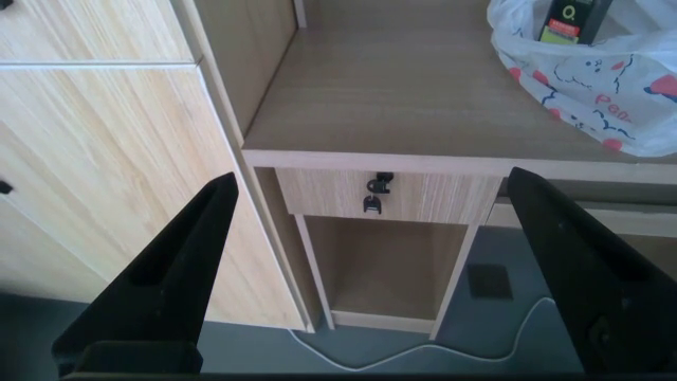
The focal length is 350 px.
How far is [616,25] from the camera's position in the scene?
0.453m

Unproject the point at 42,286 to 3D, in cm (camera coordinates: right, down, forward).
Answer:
(-74.1, 22.2, 85.9)

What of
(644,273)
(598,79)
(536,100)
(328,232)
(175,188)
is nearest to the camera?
(644,273)

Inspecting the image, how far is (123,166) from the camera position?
442mm

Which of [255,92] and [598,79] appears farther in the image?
[255,92]

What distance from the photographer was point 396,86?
45.5 centimetres

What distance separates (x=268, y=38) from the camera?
45.6cm

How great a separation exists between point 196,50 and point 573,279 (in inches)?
13.20

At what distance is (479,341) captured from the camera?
2.886 feet

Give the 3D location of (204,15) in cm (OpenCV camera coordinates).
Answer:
(-12.1, -16.4, 30.9)

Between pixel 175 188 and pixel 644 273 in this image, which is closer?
pixel 644 273

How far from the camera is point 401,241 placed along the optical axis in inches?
36.53

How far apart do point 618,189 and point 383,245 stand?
56.7 centimetres

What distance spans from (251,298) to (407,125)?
1.708 ft

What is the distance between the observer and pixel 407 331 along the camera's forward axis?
2.937 ft

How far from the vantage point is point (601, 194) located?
1.433 feet

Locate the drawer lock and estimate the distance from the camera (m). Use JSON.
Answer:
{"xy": [378, 188], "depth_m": 0.419}

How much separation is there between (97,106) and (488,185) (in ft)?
1.472
